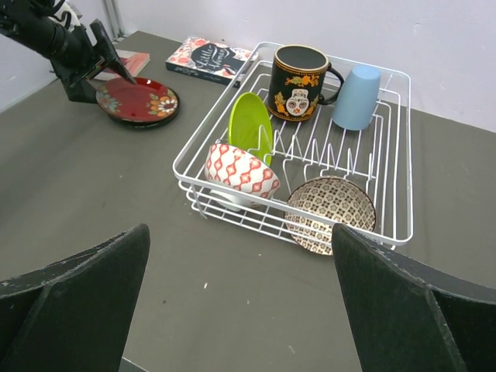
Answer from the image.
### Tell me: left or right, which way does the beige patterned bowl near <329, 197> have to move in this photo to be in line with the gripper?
left

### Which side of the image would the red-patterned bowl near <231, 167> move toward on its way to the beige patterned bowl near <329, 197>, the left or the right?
right

